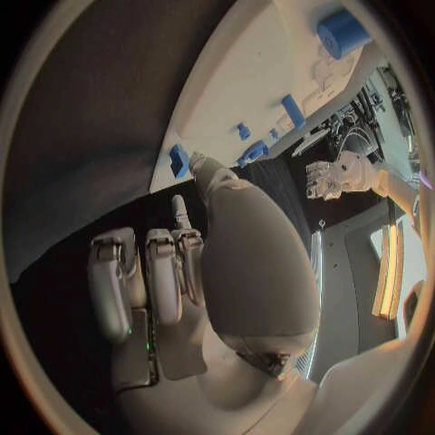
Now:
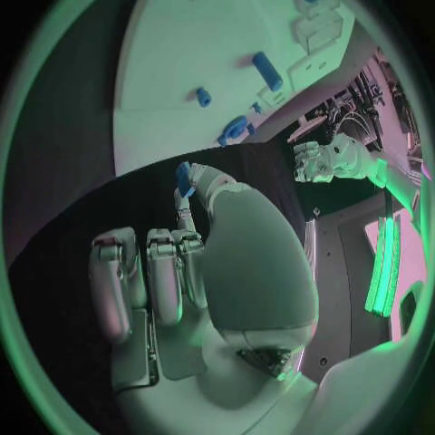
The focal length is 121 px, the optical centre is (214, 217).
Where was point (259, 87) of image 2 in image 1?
[279, 117]
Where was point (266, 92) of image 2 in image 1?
[284, 121]
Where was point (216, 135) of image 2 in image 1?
[236, 157]
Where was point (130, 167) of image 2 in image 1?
[164, 184]
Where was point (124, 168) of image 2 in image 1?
[159, 185]
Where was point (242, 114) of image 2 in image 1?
[261, 139]
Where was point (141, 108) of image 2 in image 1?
[196, 137]
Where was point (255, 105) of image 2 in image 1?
[272, 131]
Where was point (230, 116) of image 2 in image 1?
[252, 141]
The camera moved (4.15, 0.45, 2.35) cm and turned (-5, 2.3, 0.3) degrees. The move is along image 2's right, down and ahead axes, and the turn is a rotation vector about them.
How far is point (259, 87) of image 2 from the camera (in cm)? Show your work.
In image 1: (279, 117)
Lens distortion: too large to triangulate
Depth ≈ 15.3 cm
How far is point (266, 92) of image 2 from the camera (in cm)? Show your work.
In image 1: (284, 121)
Lens distortion: too large to triangulate
Depth ≈ 16.5 cm
